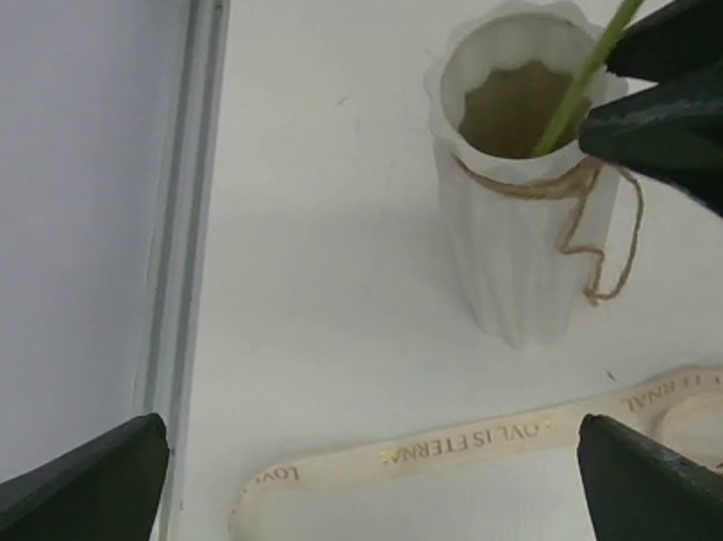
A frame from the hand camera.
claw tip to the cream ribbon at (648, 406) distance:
33 centimeters
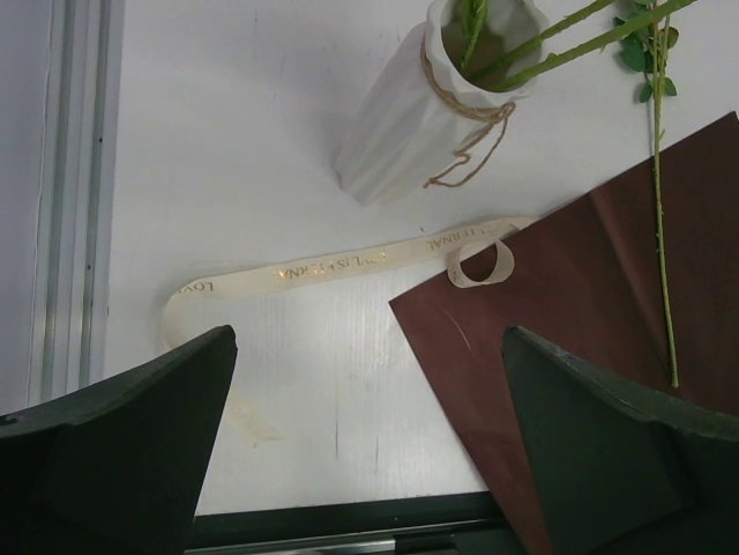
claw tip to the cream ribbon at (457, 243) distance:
34 centimeters
